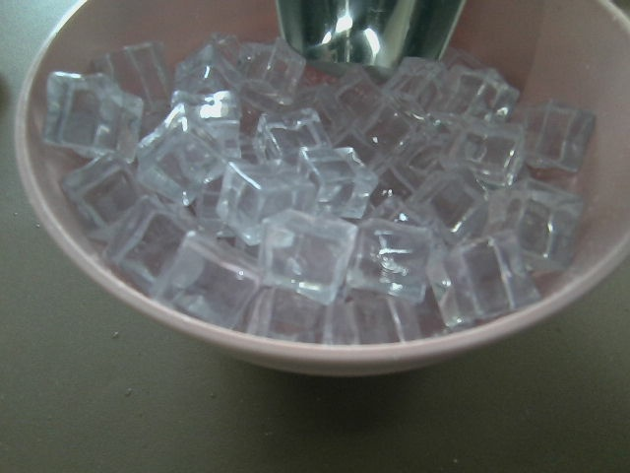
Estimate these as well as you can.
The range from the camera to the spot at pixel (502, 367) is 19.4 cm.
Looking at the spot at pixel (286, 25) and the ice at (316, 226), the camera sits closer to the ice at (316, 226).
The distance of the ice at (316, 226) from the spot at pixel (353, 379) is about 7.9 cm.
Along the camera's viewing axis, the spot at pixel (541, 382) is 19.0 cm out.
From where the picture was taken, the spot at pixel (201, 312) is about 12.2 cm away.
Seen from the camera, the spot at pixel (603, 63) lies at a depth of 16.9 cm.
